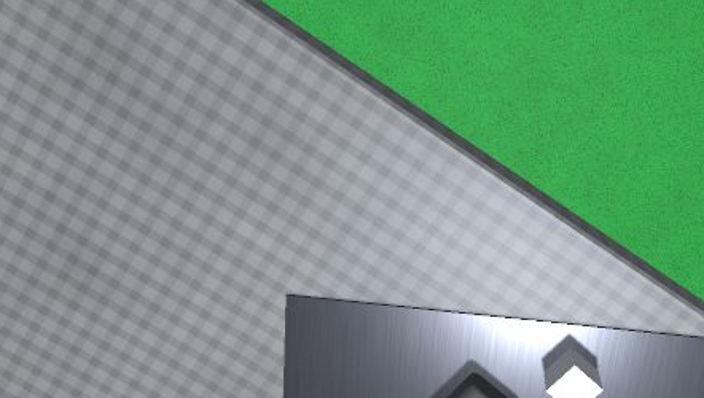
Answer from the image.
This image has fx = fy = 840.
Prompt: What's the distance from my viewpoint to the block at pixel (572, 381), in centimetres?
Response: 42.4 cm

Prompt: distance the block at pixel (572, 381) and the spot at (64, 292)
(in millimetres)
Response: 278 mm

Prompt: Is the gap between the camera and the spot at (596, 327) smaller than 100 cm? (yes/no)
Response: yes

